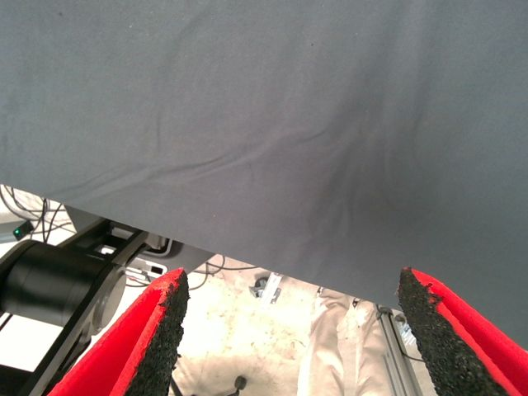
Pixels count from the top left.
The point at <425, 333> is 0.175 m above the table.
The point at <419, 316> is 0.171 m above the table.
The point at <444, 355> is 0.183 m above the table.
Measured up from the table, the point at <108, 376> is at 0.195 m.
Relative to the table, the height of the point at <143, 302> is 0.177 m.
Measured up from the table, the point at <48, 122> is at 0.000 m.
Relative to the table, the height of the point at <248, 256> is 0.000 m.
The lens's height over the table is 0.234 m.
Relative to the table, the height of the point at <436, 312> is 0.176 m.
